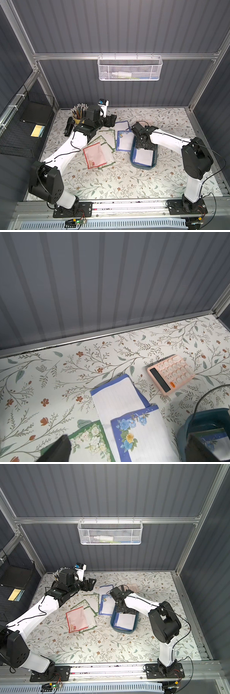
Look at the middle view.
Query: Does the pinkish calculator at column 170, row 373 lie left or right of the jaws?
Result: Right
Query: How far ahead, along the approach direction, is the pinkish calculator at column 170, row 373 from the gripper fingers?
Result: 29.8 cm
